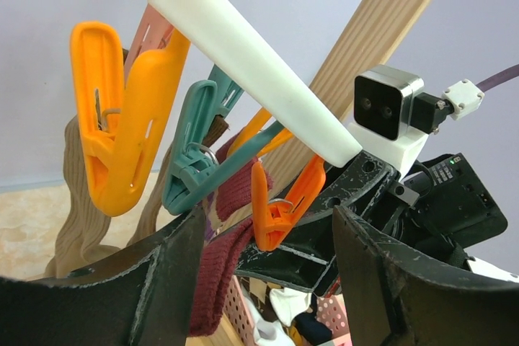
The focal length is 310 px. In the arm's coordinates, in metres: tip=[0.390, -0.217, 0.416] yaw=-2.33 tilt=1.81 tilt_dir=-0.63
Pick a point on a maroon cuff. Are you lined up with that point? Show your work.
Maroon cuff: at (218, 281)
Spot straight below the gripper: (243, 247)
Offset right in the picture ≈ -0.011 m
Offset up in the picture ≈ -0.024 m
Picture right, in the arm's axes = (cos(yaw), sin(yaw)) = (cos(-2.33), sin(-2.33)) = (-0.688, -0.725)
Picture up, in the arm's axes = (-sin(yaw), cos(yaw)) = (0.725, -0.688)
Move = offset right * picture right + offset up * picture up = -0.011 * (-0.688, -0.725) + (-0.024) * (0.725, -0.688) = (-0.010, 0.024) m
Target = tip + move = (0.390, -0.217) + (-0.010, 0.024) = (0.380, -0.193) m
Distance to move = sqrt((-0.010)^2 + 0.024^2) = 0.026 m
Lined up (within 0.02 m)? 0.026 >= 0.02, so no
